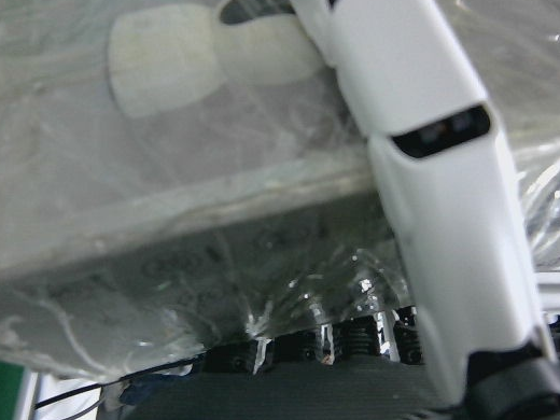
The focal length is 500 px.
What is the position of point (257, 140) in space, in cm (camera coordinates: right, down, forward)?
(-0.4, -1.4, 10.1)

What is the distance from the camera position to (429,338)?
8.2 centimetres

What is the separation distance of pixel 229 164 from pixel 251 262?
0.90 inches

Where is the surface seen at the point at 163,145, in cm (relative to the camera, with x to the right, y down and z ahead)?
(-2.4, -1.3, 10.5)

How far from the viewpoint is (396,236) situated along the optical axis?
90 millimetres

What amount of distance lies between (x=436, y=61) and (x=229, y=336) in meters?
0.096

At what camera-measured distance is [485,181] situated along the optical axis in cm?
7.7

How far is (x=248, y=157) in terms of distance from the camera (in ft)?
0.326

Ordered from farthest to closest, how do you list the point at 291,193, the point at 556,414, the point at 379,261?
the point at 379,261 > the point at 291,193 > the point at 556,414

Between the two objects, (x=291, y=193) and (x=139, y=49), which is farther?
(x=139, y=49)

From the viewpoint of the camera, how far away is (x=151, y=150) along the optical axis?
10.6 centimetres

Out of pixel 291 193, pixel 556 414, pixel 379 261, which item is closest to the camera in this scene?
pixel 556 414

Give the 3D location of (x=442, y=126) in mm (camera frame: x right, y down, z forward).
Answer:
(26, -13, 80)

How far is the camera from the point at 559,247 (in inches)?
5.54

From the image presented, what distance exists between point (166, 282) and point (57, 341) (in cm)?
4.0

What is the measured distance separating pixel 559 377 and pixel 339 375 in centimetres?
4.6

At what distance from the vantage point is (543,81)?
106mm

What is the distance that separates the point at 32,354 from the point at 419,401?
0.101 metres

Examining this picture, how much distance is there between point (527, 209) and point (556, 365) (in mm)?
55

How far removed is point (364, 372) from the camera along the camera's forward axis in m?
0.106

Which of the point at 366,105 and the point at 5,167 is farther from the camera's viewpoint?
the point at 5,167

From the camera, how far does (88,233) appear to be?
9.7 centimetres

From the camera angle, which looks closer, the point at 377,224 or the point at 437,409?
the point at 437,409
